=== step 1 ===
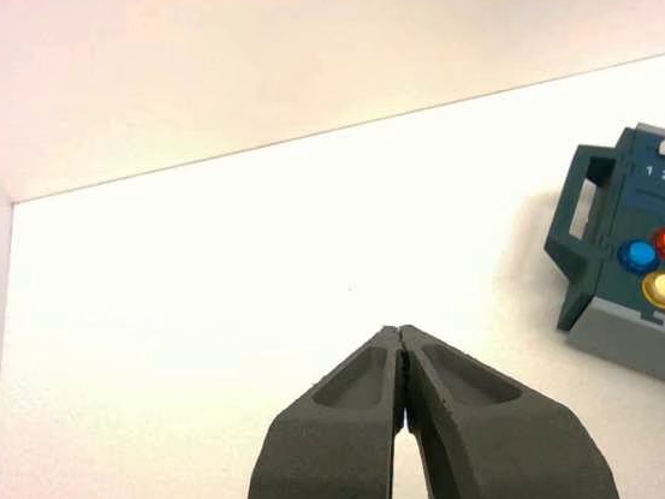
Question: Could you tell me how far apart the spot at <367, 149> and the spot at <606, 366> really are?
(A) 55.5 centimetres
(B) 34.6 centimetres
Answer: (B)

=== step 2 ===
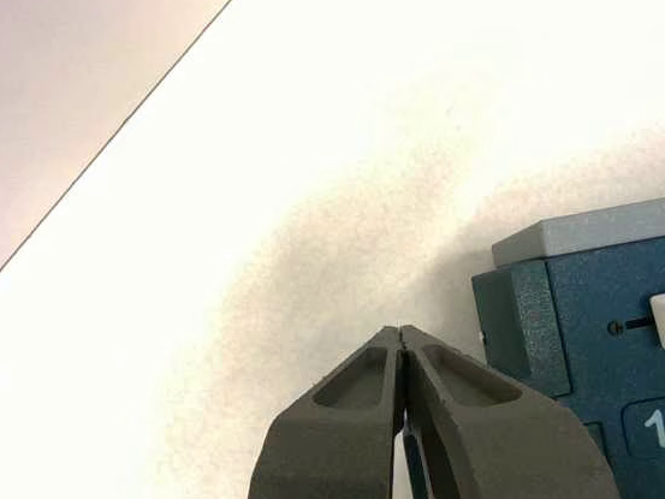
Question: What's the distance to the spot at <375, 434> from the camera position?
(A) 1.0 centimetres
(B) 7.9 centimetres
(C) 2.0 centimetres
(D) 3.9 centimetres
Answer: (B)

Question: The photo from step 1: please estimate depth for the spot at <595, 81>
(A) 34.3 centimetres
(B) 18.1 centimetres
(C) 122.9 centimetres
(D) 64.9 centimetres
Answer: (D)

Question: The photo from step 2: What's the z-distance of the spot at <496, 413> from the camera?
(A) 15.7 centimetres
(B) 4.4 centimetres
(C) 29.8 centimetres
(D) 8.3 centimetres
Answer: (D)

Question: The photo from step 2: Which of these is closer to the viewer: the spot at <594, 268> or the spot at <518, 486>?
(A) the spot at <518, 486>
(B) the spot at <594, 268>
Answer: (A)

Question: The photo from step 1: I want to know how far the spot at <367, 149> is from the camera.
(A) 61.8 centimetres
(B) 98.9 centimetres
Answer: (A)

